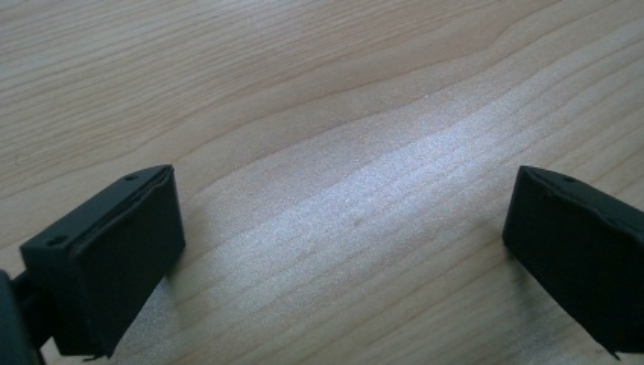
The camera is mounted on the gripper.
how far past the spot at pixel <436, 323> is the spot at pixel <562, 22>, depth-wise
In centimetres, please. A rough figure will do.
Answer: about 4 centimeters
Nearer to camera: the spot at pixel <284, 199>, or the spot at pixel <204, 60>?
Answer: the spot at pixel <284, 199>
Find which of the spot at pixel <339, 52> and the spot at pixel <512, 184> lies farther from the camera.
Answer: the spot at pixel <339, 52>
